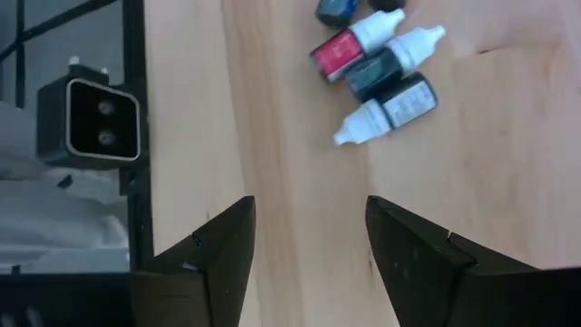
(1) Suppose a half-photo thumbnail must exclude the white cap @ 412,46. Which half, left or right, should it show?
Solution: left
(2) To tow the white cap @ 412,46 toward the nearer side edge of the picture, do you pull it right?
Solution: yes
